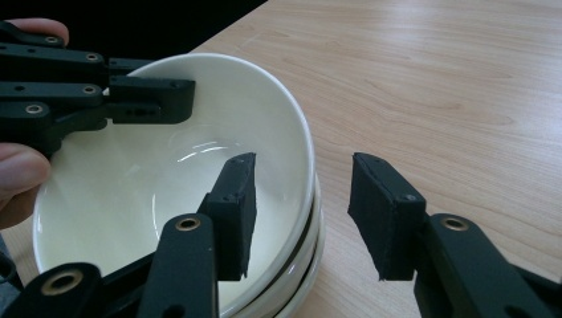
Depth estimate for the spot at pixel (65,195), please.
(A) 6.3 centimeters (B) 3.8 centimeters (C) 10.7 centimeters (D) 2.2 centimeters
(C) 10.7 centimeters
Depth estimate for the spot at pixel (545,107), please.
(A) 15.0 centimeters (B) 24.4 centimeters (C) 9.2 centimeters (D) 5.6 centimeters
(B) 24.4 centimeters
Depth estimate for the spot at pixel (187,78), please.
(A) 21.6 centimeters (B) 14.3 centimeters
(B) 14.3 centimeters
